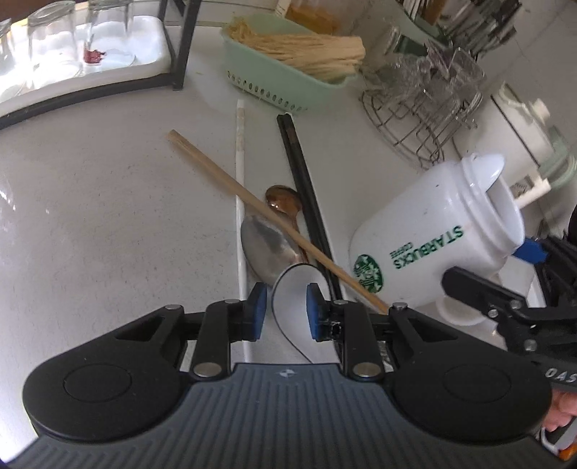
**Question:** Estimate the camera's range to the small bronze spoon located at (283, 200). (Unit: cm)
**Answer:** 21.6 centimetres

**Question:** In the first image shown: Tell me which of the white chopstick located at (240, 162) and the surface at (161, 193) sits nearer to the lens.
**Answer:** the surface at (161, 193)

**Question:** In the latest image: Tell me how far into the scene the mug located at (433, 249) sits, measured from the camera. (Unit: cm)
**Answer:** 14.4 centimetres

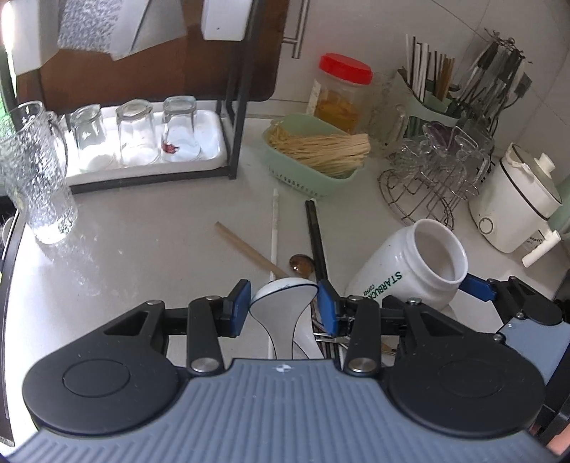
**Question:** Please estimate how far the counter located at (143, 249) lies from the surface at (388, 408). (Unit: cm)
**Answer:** 29.1 centimetres

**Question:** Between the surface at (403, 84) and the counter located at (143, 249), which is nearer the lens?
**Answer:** the counter located at (143, 249)

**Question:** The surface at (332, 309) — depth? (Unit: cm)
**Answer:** 10.8 centimetres

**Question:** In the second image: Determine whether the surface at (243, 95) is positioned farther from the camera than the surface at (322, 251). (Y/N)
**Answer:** N

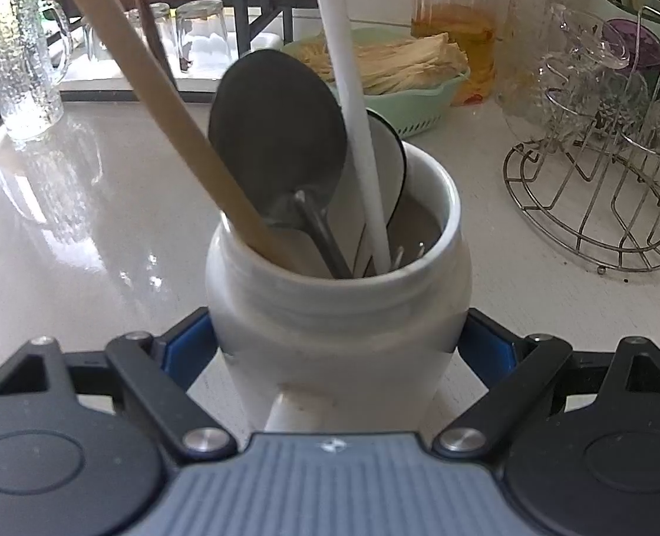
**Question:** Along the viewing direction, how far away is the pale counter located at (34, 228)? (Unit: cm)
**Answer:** 28.4 centimetres

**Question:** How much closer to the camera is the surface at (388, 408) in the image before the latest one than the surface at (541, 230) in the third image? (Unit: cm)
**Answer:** 23.9 centimetres

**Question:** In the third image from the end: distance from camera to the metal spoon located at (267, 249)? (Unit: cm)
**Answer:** 18.2 centimetres

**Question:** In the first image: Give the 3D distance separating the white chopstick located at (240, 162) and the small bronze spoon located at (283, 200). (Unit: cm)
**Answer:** 4.8 centimetres

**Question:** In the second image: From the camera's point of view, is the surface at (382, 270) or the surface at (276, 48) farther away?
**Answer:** the surface at (276, 48)

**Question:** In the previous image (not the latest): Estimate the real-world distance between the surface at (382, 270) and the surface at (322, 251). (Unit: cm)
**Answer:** 10.7 centimetres

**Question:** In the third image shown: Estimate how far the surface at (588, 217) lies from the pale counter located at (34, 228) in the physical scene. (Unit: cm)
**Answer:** 43.0 centimetres

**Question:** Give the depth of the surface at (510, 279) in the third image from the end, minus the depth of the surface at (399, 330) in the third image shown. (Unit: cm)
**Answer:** 24.3 centimetres

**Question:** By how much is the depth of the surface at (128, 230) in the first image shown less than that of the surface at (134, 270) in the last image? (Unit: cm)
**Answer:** 10.3 centimetres

